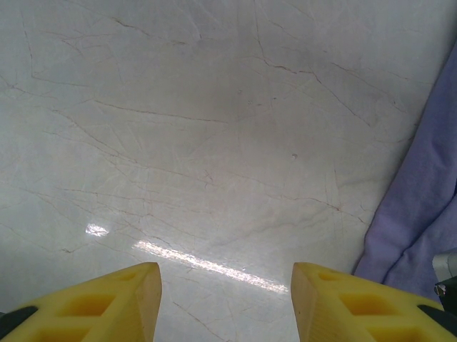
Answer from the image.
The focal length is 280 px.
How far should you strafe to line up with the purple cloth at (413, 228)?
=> 14.8 cm right
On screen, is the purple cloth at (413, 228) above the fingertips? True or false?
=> true
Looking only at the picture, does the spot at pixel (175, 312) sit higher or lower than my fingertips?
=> lower
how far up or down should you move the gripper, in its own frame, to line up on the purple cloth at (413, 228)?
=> 6.3 cm down
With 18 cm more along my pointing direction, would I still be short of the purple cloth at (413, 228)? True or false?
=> false
